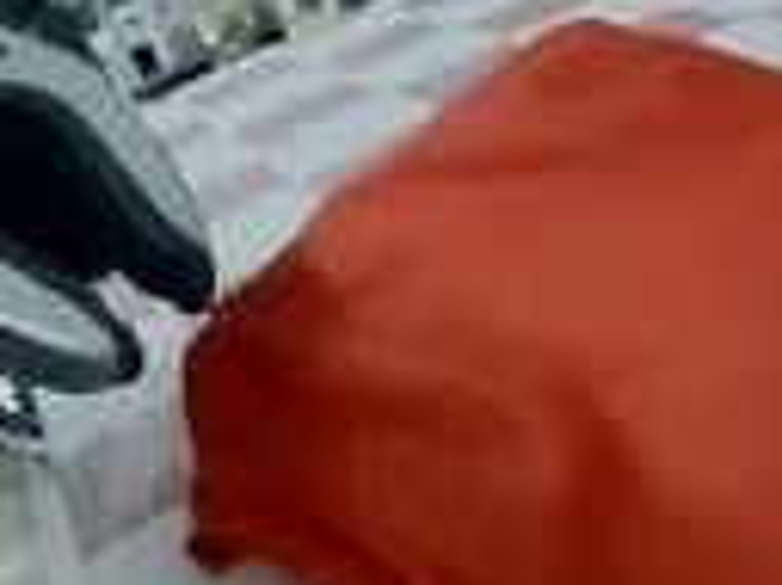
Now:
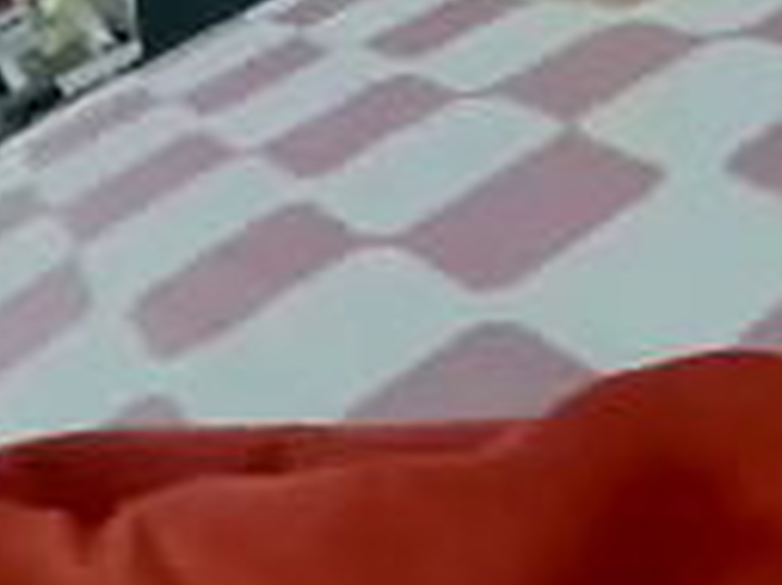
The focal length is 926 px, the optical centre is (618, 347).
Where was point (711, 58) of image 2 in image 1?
out of view
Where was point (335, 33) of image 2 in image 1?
out of view
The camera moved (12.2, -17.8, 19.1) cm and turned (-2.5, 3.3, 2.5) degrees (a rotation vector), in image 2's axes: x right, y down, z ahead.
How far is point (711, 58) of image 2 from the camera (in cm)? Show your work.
Match in image 1: out of view, so can't triangulate
Depth ≈ 37.6 cm
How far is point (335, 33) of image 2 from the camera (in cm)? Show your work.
Match in image 1: out of view, so can't triangulate
Depth ≈ 51.1 cm
